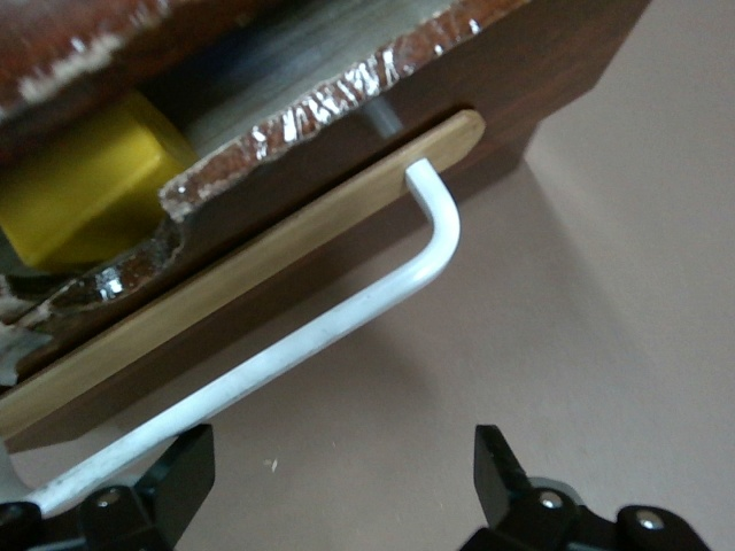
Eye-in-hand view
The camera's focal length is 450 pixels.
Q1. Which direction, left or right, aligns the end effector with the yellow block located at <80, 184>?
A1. Left, that's it.

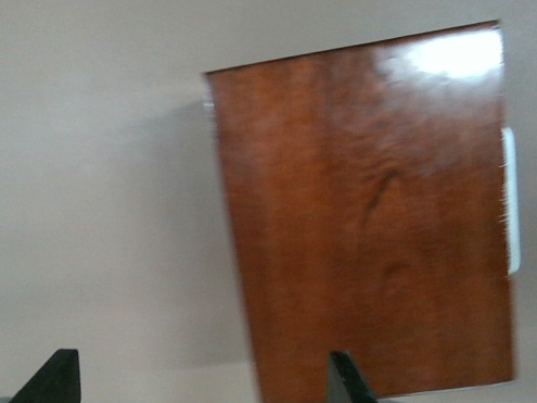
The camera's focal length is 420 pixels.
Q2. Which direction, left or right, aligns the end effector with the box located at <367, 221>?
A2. Right, that's it.

